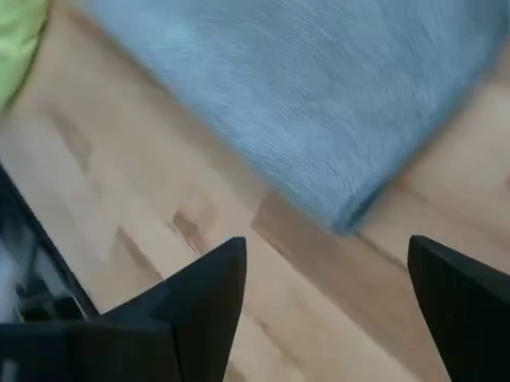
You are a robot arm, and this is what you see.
The straight-line distance between the gripper tips and the teal microfiber towel near (324, 81) is 11.1 cm.
